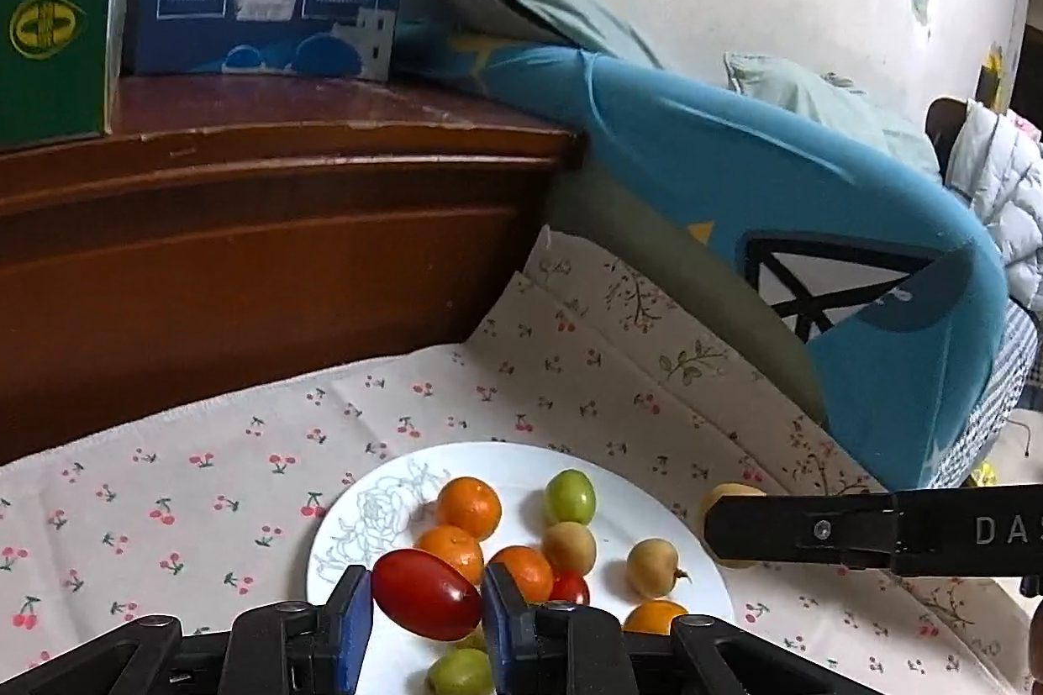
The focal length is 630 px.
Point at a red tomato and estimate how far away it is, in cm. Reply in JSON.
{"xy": [418, 589], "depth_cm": 14.3}
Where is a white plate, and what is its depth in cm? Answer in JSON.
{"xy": [386, 509], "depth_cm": 30.9}
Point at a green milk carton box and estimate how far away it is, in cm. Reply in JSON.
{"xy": [21, 23], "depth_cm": 18.8}
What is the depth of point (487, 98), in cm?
46.3
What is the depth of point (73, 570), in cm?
25.3
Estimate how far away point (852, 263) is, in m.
0.266
